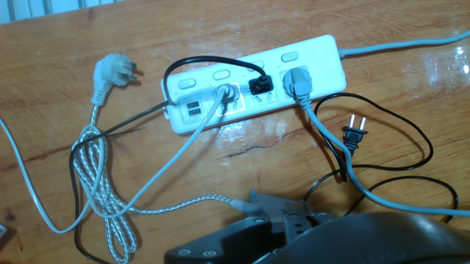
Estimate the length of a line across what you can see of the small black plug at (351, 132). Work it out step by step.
True span ≈ 2.5 cm
Opposite edges: (343, 127), (361, 138)
Span in pixels = sqrt((361 - 343)^2 + (138 - 127)^2) = 21 px
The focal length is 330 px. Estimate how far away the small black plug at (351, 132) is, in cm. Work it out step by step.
Distance = focal length * true span / span in pixels = 330 * 2.5 / 21 = 39.3 cm
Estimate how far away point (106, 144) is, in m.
0.41
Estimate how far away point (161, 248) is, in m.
0.42
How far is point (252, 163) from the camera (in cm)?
42.1
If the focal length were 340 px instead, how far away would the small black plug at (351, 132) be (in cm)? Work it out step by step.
Distance = focal length * true span / span in pixels = 340 * 2.5 / 21 = 40.5 cm
